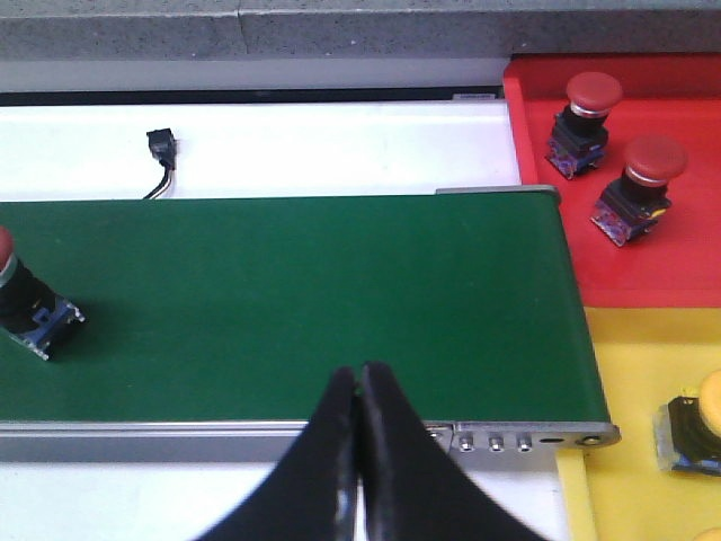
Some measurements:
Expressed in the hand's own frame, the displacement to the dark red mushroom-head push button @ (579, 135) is 6.3 inches to the right, 0.4 inches up and 12.8 inches forward.
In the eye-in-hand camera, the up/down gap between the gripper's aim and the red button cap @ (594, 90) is 1.7 inches up.
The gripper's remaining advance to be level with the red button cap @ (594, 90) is 12.2 inches.
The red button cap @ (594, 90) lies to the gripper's right.
